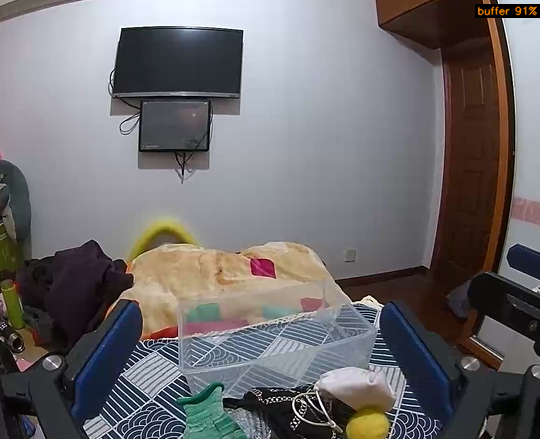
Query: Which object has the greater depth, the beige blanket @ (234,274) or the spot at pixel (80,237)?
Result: the spot at pixel (80,237)
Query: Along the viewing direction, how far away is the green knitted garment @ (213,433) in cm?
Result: 20.6 centimeters
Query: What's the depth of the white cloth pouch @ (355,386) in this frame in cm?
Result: 24.2 centimeters
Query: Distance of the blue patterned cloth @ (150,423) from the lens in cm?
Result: 25.8 centimeters
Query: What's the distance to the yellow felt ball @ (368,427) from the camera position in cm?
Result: 22.6 centimeters
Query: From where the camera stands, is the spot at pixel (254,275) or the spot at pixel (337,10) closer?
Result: the spot at pixel (254,275)
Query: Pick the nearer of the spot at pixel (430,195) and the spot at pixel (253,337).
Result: the spot at pixel (253,337)
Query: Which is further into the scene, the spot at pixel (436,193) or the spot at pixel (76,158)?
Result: the spot at pixel (436,193)
